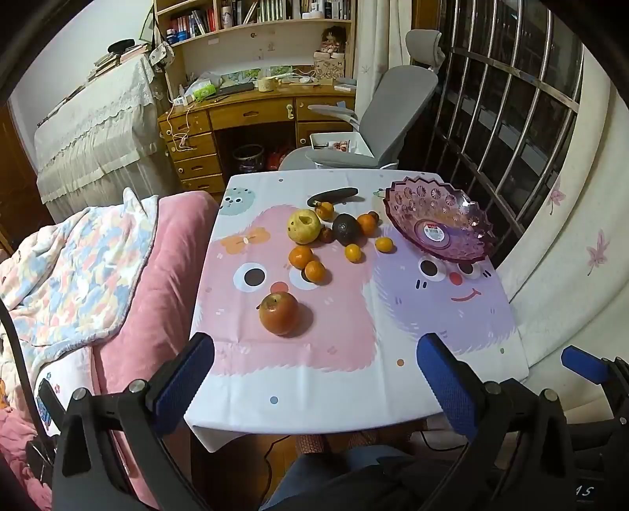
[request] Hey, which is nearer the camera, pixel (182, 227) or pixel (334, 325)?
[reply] pixel (334, 325)
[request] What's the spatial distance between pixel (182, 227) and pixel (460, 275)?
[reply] 32.9 in
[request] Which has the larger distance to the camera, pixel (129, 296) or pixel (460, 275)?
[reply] pixel (129, 296)
